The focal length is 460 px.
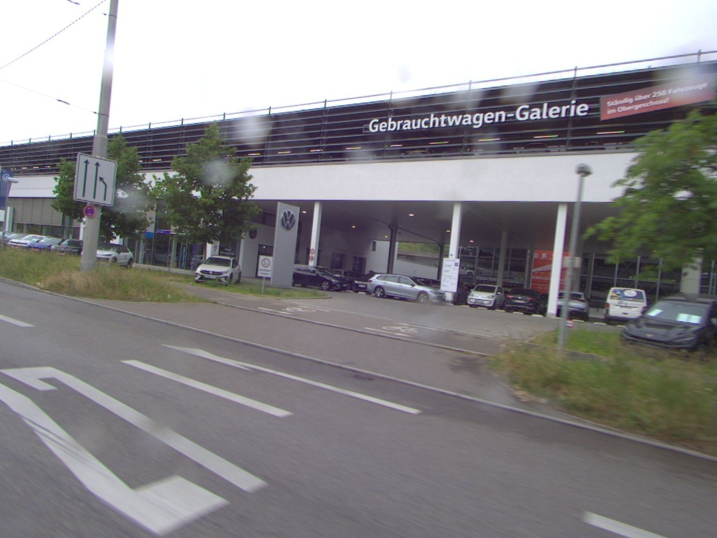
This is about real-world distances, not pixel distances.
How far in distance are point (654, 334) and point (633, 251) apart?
676 centimetres

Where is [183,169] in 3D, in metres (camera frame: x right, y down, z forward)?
(-9.84, -5.37, 25.45)

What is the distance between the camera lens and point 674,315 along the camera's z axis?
14.1 m

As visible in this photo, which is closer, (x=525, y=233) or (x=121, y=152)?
(x=121, y=152)

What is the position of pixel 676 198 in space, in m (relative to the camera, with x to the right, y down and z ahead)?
(4.95, -1.05, 7.33)

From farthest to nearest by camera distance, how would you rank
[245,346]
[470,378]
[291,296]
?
[291,296] > [245,346] > [470,378]

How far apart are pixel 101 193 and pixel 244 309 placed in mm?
6983

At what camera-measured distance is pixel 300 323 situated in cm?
1295

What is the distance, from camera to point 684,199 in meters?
8.15

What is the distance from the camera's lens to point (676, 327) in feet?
41.1

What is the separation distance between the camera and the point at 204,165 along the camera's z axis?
25.5 m

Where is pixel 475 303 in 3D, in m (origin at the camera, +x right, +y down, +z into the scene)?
(7.04, 2.02, 27.79)

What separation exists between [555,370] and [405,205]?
2445cm

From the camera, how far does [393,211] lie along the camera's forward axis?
34.8 metres

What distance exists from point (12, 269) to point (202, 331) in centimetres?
1093

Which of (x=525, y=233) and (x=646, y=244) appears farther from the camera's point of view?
(x=525, y=233)

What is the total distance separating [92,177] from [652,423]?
1741cm

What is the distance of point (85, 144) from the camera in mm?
51323

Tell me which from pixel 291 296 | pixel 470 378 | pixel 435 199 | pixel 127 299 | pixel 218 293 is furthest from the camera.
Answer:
pixel 435 199

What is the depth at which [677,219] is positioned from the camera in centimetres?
748

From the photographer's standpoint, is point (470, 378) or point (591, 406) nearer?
point (591, 406)

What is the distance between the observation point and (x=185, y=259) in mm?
39240

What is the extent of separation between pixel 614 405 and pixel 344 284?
917 inches
